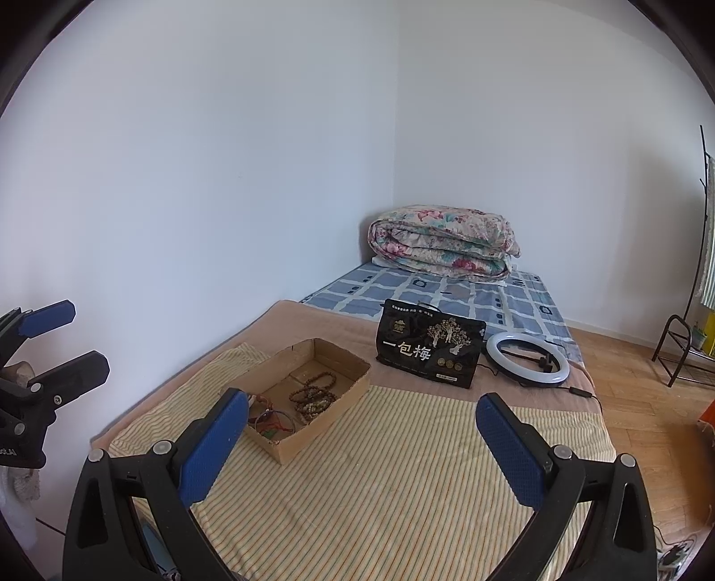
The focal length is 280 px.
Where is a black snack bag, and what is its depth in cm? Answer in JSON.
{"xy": [425, 342], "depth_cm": 59.0}
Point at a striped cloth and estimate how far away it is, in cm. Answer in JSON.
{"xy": [401, 491], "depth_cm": 34.2}
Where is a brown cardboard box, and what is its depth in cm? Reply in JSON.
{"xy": [286, 372], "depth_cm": 57.0}
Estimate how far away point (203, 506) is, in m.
0.280
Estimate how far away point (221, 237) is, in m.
0.618
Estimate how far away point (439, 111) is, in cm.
134.0
